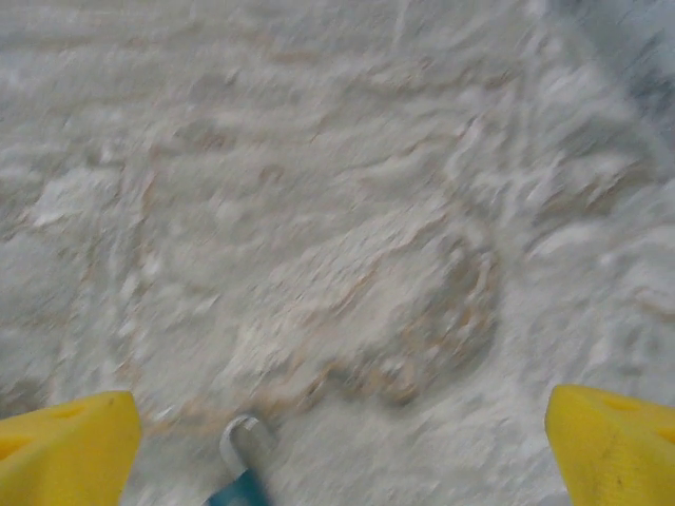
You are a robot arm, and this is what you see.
- What's the range from the camera to the point at [533, 388]? Reply in plain English.
- Looks like 213 millimetres.
- i need the depth for the point at [51, 451]
Reply in plain English.
- About 68 millimetres from the camera.
- How far away from the viewer does the point at [61, 467] sit? Reply in plain English.
- Looks like 70 millimetres.
- Estimate depth: the point at [653, 186]. Reply in plain English.
- It's about 252 millimetres away.
- Tell me how far into the scene the point at [316, 91] sits, measured from the camera. Reply in plain English.
- 273 millimetres, roughly.
- What depth does the camera see the point at [569, 181] at? Reply in plain English.
- I'd say 253 millimetres.
